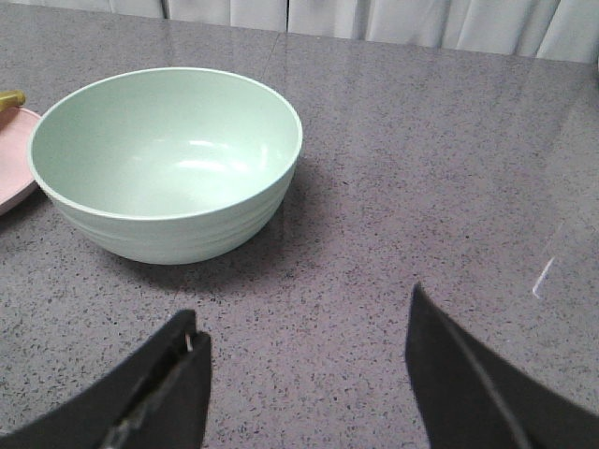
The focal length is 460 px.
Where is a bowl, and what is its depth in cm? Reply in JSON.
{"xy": [167, 164], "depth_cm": 44.0}
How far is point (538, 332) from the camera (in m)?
0.35
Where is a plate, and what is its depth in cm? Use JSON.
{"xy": [17, 121], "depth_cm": 48.1}
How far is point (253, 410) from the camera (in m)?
0.29
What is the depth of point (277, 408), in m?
0.30
